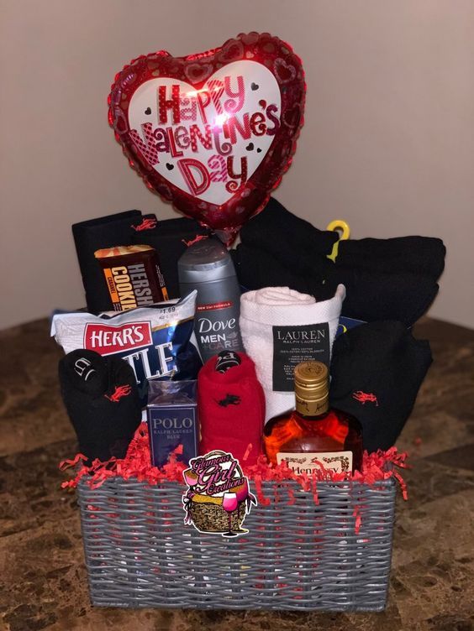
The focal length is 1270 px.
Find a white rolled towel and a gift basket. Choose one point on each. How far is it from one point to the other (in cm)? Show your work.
White rolled towel: pixel (273, 318), depth ≈ 129.5 cm
Gift basket: pixel (236, 360), depth ≈ 127.1 cm
Gap in the image plane ≈ 5.6 cm
Depth gap = 129.5 − 127.1 = 2.4 cm
Straight-line distance = √(gap in the image plane² + depth gap²) = √(5.6² + 2.4²) = 6.1 cm
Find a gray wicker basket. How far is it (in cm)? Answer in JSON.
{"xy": [244, 561], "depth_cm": 128.6}
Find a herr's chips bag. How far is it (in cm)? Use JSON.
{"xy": [137, 338], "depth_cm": 131.6}
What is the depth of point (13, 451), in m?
1.66
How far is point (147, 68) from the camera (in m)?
1.40
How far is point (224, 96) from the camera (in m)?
1.37
